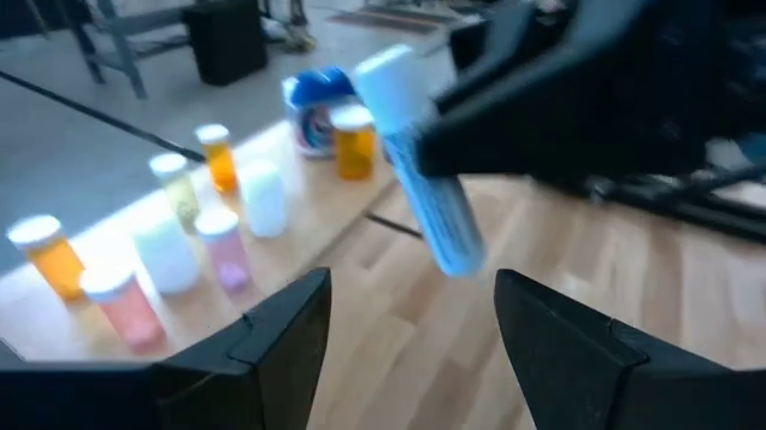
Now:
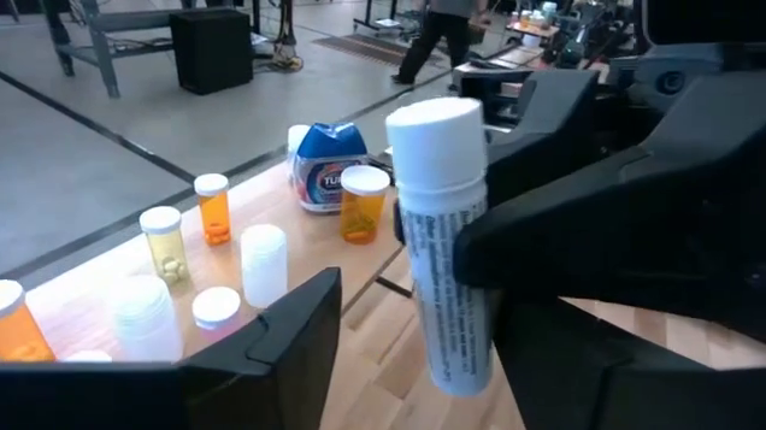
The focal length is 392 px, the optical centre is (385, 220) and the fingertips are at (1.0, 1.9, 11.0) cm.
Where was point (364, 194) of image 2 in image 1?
[352, 130]
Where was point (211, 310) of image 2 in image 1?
[212, 224]
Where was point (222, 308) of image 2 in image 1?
[220, 223]
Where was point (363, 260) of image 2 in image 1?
[359, 193]
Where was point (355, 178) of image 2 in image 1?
[343, 116]
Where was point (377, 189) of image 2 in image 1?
[362, 124]
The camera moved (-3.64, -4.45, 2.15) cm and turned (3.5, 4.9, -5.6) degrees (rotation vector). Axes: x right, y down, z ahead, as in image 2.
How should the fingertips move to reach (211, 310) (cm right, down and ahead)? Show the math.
Match in image 1: (212, 224)
Lens distortion: small
With the camera's turn undone = (212, 224) rotated by (-3.5, -4.9, 5.6) degrees = (169, 229)
Shift in y = 229 − 310 = -81 px
Pixels from centre = 229 − 220 = 9 px
Depth = (focal length × move down − pixels from centre × move ahead) / shift = (392 × (-4.45) − 9 × 2.15) / (-81) = (-1744.4 − 19.35) / (-81) = -1763.75 / (-81) = 21.8 cm
Right of the camera = (x − centre x) × depth / focal length = (211 − 385) × 21.8 / 392 = -9.7 cm
Down from the camera = (y − centre y) × depth / focal length = (310 − 220) × 21.8 / 392 = 5.0 cm
From the fingertips = (right, down, depth) − fingertips = (-9.7, 5.0, 21.8) − (1.0, 1.9, 11.0) = (-10.7, 3.1, 10.8) cm
Between the fingers? no
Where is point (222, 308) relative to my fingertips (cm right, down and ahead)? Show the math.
Match in image 1: (220, 223)
Lens distortion: small
With the camera's turn undone = (220, 223) rotated by (-3.5, -4.9, 5.6) degrees = (178, 229)
Shift in y = 229 − 308 = -79 px
Pixels from centre = 229 − 220 = 9 px
Depth = (focal length × move down − pixels from centre × move ahead) / shift = (392 × (-4.45) − 9 × 2.15) / (-79) = (-1744.4 − 19.35) / (-79) = -1763.75 / (-79) = 22.3 cm
Right of the camera ≈ -9.4 cm
Down from the camera ≈ 5.1 cm
From the fingertips = (right, down, depth) − fingertips = (-9.4, 5.1, 22.3) − (1.0, 1.9, 11.0) = (-10.4, 3.2, 11.3) cm
Between the fingers? no
